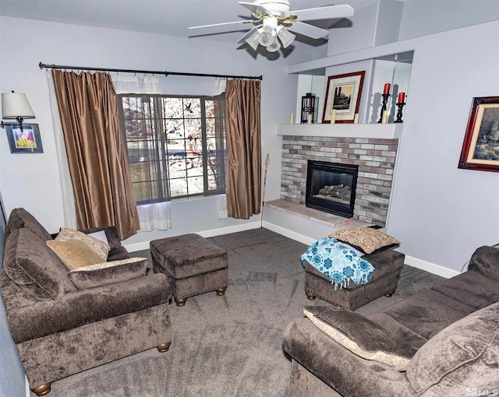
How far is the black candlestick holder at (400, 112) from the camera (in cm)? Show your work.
Edges: (400, 102), (398, 123)
Physical size: about 22.9 cm
Size in the image = sqrt((400 - 398)^2 + (123 - 102)^2) = 21 px
Focal length: about 320 px
Distance = focal length * physical size / size in the image = 320 * 22.9 / 21 = 349.0 cm
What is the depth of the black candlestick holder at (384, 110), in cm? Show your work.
Edges: (386, 94), (381, 123)
Physical size: about 33.3 cm
Size in the image = sqrt((386 - 381)^2 + (123 - 94)^2) = 29 px
Distance = focal length * physical size / size in the image = 320 * 33.3 / 29 = 367.4 cm
